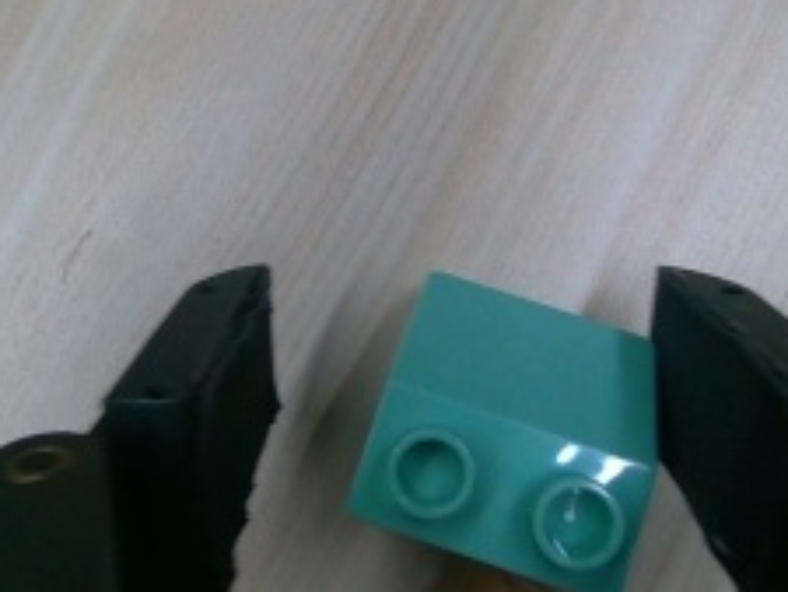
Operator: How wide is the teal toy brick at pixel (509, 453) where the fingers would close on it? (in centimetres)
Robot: Around 3.1 cm, I'd say.
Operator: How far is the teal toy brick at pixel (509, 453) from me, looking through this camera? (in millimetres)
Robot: Estimated at 82 mm.
